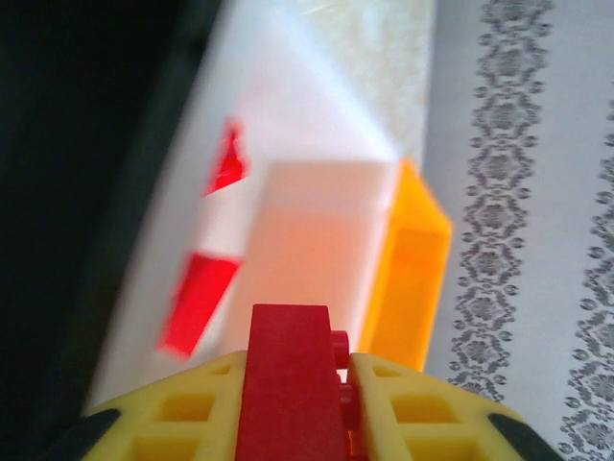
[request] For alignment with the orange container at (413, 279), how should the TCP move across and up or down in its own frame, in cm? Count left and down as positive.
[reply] -8.4, 8.7
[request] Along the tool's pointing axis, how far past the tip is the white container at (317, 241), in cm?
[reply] 10.9
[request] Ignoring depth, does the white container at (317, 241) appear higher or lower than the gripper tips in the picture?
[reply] Higher.
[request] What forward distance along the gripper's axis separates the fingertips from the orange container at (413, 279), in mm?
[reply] 178
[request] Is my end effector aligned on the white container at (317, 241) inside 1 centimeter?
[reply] No.
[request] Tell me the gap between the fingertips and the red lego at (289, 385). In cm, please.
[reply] 2.2
